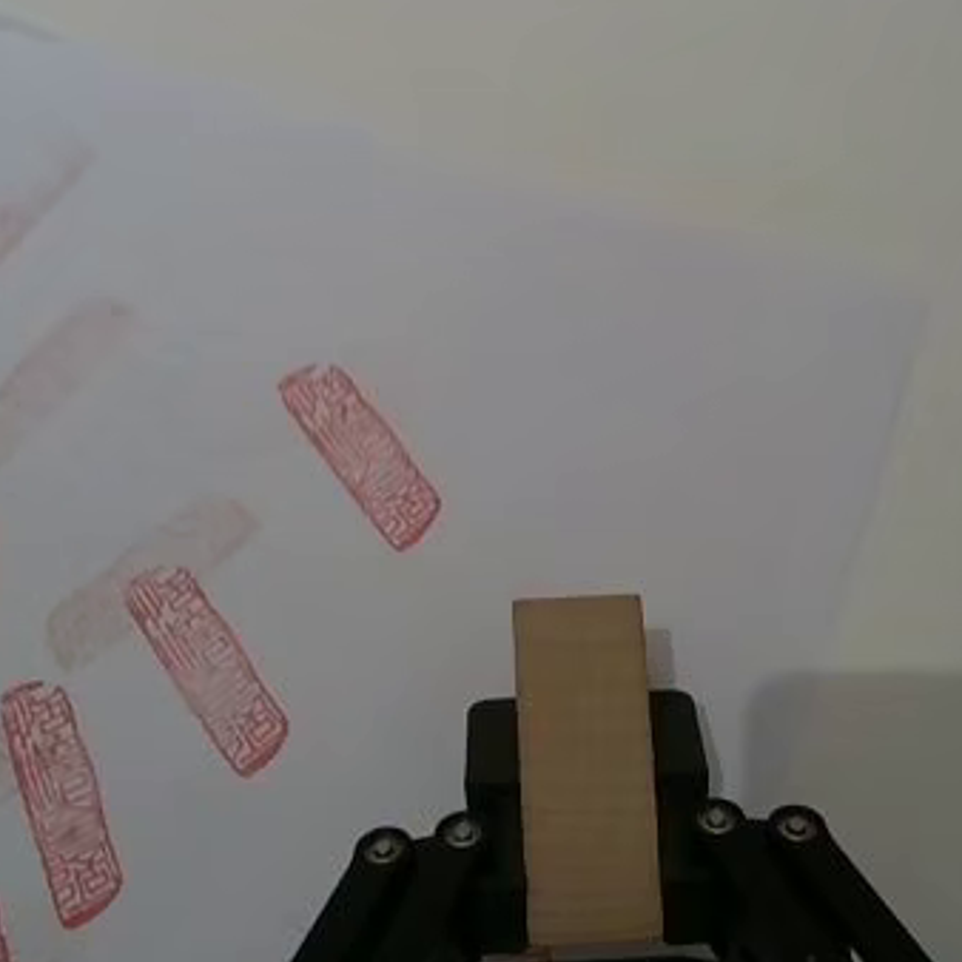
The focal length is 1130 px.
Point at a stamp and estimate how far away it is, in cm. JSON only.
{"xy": [323, 399], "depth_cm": 21.0}
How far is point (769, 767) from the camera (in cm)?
18.2
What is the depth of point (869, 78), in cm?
22.4
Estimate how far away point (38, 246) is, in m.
0.227
